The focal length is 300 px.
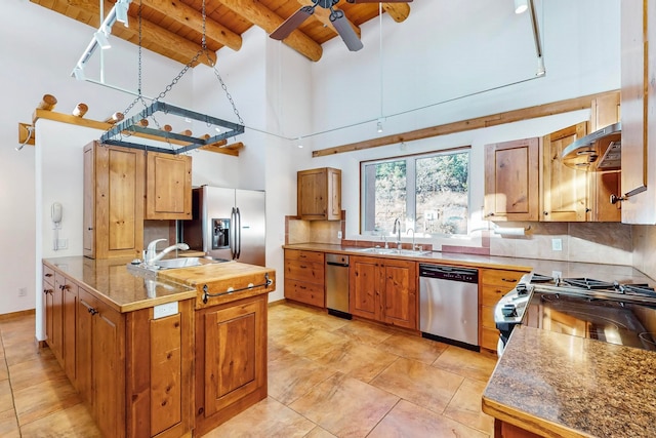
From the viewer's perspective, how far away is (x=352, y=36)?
270cm

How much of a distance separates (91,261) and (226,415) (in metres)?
2.10

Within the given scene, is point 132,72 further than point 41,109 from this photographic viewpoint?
Yes

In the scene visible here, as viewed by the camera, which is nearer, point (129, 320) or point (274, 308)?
point (129, 320)

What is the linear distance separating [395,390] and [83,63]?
11.7 ft

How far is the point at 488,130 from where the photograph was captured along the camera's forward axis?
3.52 meters

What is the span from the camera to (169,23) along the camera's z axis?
4.70 meters

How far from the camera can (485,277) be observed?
2.96 metres

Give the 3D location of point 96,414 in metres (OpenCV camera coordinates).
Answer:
(-1.44, 1.22, 1.85)

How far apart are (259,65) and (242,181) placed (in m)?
1.88

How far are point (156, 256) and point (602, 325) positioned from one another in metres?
2.85

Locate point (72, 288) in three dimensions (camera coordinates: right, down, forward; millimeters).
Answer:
(-1905, 519, 2221)

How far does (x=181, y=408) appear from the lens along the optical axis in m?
1.76

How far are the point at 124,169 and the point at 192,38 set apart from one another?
10.4ft

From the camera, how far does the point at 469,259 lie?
320 centimetres

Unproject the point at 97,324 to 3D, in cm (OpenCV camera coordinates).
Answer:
(-138, 63, 179)

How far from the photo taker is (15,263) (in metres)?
4.05

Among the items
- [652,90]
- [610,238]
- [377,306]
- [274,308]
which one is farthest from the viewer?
[274,308]

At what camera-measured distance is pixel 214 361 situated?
76.1 inches

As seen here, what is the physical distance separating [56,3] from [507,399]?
252 inches

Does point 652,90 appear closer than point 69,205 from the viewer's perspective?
Yes

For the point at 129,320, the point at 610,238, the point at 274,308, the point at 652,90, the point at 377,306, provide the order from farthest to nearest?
the point at 274,308 → the point at 377,306 → the point at 610,238 → the point at 129,320 → the point at 652,90

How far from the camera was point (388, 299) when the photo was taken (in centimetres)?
361
